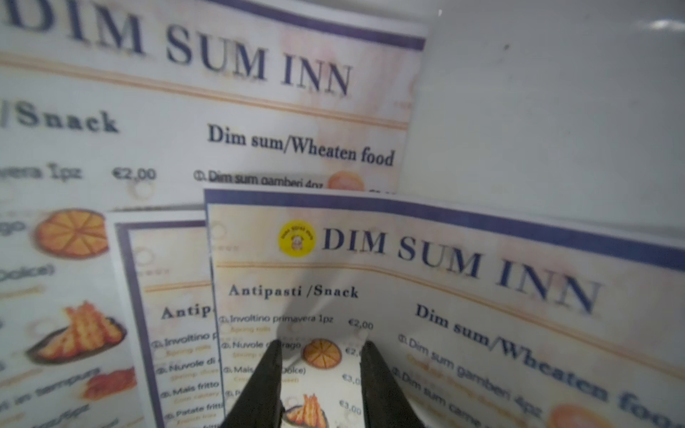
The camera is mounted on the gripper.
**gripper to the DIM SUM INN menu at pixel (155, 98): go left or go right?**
I'd say left.

